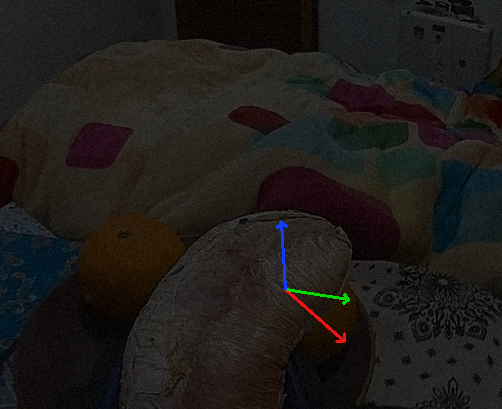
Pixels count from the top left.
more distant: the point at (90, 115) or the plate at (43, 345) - the point at (90, 115)
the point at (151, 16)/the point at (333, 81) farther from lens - the point at (151, 16)
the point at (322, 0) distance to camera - 184cm
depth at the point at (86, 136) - 60cm
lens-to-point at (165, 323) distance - 10cm
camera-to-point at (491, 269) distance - 42cm
